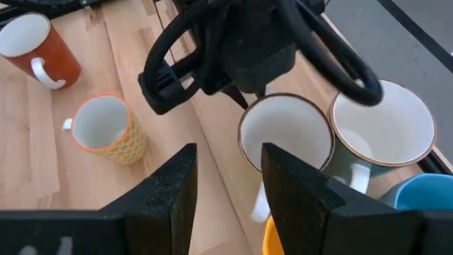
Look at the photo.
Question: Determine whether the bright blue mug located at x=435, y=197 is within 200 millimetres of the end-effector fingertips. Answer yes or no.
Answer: No

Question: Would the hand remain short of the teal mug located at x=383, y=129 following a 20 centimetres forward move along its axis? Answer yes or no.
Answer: No

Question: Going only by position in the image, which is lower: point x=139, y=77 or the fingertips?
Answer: The fingertips

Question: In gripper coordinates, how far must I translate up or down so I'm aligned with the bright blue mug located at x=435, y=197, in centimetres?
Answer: 13.0 centimetres down

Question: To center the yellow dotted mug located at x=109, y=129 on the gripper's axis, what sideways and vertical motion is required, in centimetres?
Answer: 16.4 centimetres left and 12.6 centimetres down

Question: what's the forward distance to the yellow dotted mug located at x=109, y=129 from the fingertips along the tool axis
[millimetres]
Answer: 288 millimetres

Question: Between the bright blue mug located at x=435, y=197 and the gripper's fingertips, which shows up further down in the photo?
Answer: The bright blue mug located at x=435, y=197

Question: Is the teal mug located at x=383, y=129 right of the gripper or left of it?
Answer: Right

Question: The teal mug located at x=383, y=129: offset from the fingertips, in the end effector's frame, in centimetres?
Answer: 16.1 centimetres right, 5.6 centimetres down and 14.1 centimetres forward

